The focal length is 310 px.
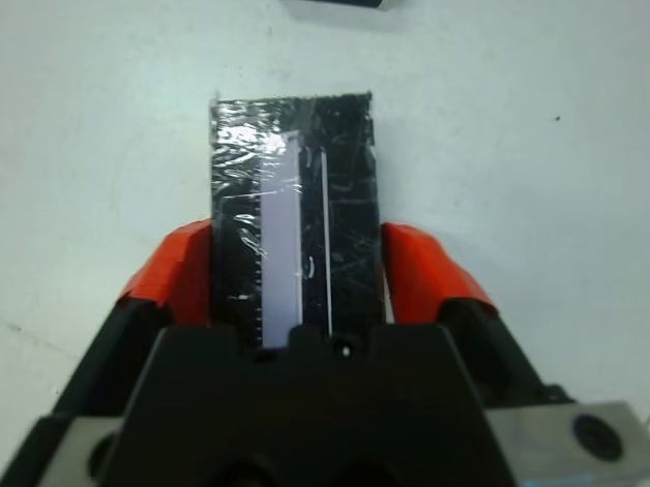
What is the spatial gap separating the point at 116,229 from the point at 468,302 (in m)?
0.132

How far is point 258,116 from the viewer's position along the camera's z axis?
0.111m

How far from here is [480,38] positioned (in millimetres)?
140

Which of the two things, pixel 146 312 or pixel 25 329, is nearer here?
pixel 146 312

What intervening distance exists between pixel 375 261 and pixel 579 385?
9.4 cm

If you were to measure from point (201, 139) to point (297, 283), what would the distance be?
78mm

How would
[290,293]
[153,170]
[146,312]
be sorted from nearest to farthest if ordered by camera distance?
[146,312] < [290,293] < [153,170]

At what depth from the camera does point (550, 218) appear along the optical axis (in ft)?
0.423

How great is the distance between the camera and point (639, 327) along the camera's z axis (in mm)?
124

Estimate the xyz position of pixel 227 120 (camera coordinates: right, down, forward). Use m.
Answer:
(-0.035, -0.044, 0.111)

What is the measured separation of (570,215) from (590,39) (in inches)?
3.16

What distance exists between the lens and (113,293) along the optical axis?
121 millimetres

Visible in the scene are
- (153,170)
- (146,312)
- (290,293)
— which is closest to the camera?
(146,312)

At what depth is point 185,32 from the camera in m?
0.137

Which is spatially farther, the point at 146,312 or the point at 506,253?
the point at 506,253

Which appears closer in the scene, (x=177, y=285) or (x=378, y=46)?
(x=177, y=285)

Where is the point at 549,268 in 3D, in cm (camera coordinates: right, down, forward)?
(8.7, 1.0, 12.6)

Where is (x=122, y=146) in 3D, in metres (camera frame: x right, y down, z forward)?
(-0.087, -0.042, 0.129)

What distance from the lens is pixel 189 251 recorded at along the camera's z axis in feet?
0.299

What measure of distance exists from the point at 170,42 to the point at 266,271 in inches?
4.52

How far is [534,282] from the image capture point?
0.411 feet

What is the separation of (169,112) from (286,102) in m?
0.057

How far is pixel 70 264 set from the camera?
0.399 ft
